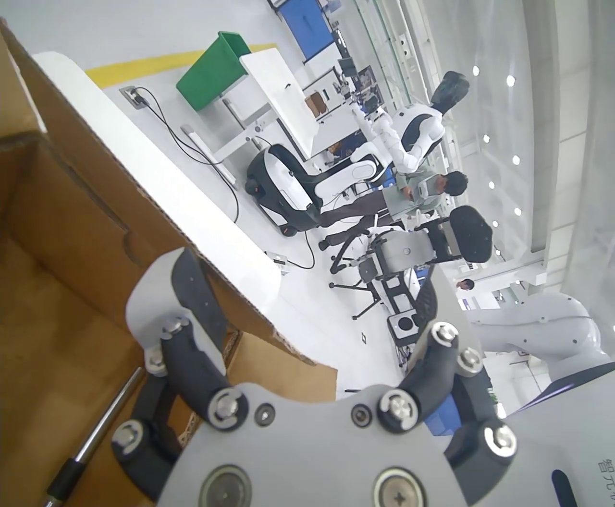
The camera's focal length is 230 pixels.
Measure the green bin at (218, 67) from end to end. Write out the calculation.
Real size ≈ 57.2 cm
Endpoints: (190, 104), (243, 39)
Size in the image = sqrt((243 - 190)^2 + (104 - 39)^2) = 84 px
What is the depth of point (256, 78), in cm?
111.3
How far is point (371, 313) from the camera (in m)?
3.225
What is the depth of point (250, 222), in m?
1.669
